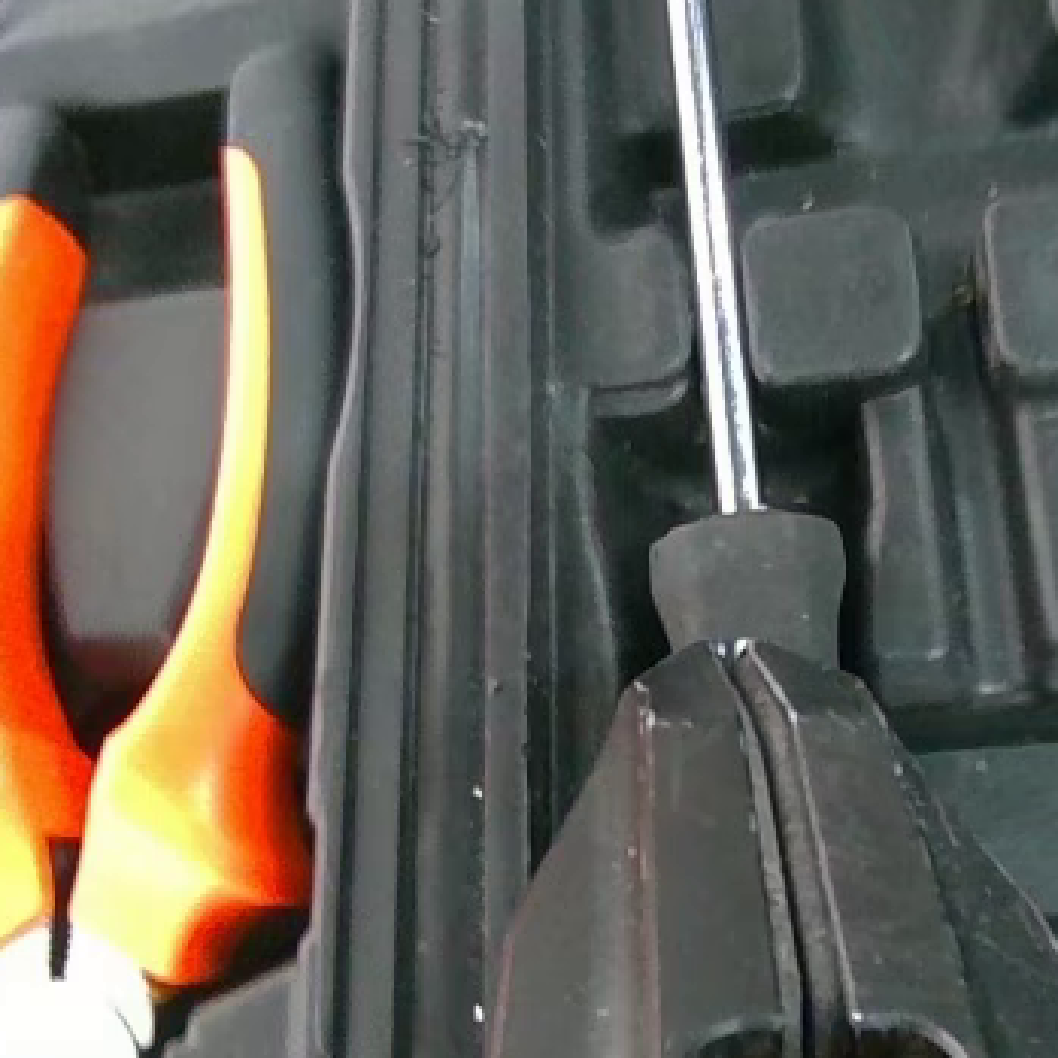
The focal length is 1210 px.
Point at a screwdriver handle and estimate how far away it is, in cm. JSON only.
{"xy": [195, 829], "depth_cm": 10.9}
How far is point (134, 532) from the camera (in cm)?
13.0
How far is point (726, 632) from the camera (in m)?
0.132
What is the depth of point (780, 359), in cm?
11.6
